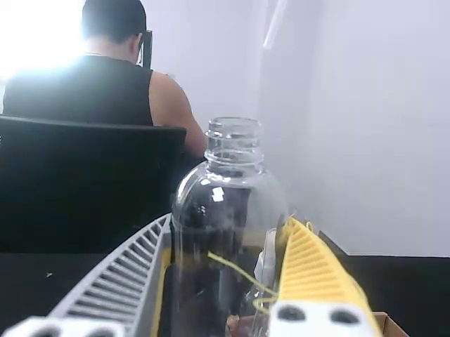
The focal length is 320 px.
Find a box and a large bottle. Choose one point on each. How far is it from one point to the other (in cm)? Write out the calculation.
Box: pixel (382, 319), depth ≈ 28.1 cm
Large bottle: pixel (230, 203), depth ≈ 10.8 cm
Difference in the image plane ≈ 18.7 cm
Depth difference = 28.1 - 10.8 = 17.3 cm
Total distance = sqrt(difference in the image plane^2 + depth difference^2) = sqrt(18.7^2 + 17.3^2) = 25.5 cm
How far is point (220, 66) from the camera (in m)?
2.058
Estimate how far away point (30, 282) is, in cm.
41.2
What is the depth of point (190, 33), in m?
2.021
